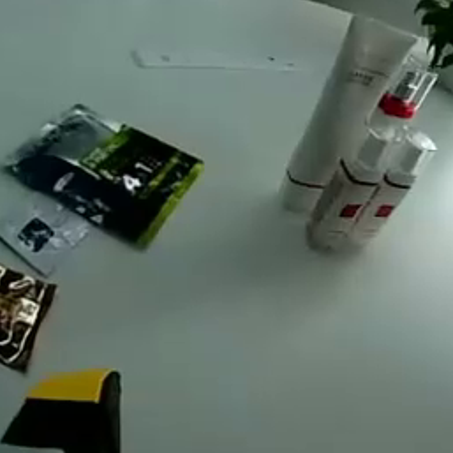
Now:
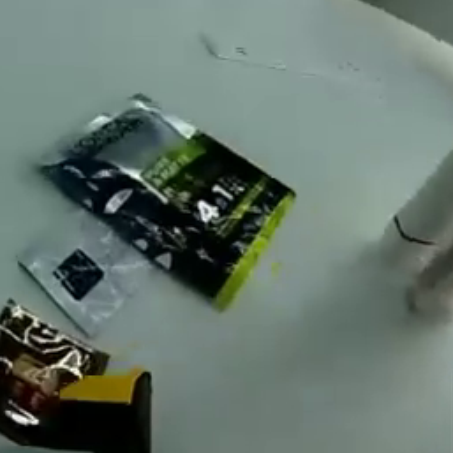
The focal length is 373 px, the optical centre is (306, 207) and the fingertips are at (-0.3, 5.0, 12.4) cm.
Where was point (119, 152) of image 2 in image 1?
[63, 148]
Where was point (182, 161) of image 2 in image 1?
[111, 148]
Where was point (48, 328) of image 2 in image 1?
[14, 273]
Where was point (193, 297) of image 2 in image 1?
[121, 242]
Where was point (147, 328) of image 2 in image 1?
[88, 267]
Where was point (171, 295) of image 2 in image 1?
[105, 242]
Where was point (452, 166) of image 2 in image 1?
[320, 115]
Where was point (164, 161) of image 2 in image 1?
[97, 150]
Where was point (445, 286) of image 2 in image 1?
[332, 218]
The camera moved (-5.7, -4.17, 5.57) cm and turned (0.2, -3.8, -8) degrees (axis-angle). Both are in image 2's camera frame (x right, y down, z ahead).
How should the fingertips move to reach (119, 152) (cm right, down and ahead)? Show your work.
In image 1: (63, 148)
Lens distortion: too large to triangulate
Estimated depth ~ 23.4 cm
Right of the camera ~ -13.0 cm
Down from the camera ~ -3.8 cm
From the fingertips = (right, down, depth) - fingertips = (-13.0, -3.8, 23.4) - (-0.3, 5.0, 12.4) = (-12.7, -8.8, 11.0) cm
Would the fingertips close on that exact spot? no
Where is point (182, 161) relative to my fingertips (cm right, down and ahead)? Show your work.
In image 1: (111, 148)
Lens distortion: too large to triangulate
Estimated depth ~ 25.7 cm
Right of the camera ~ -9.0 cm
Down from the camera ~ -3.3 cm
From the fingertips = (right, down, depth) - fingertips = (-9.0, -3.3, 25.7) - (-0.3, 5.0, 12.4) = (-8.7, -8.3, 13.3) cm
Would the fingertips close on that exact spot? no
